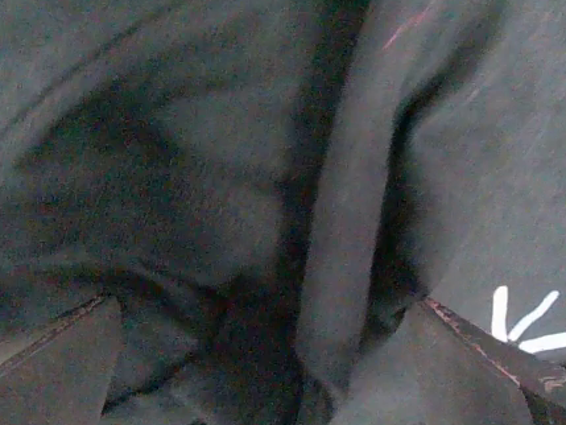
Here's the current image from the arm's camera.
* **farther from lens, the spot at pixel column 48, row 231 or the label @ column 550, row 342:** The label @ column 550, row 342.
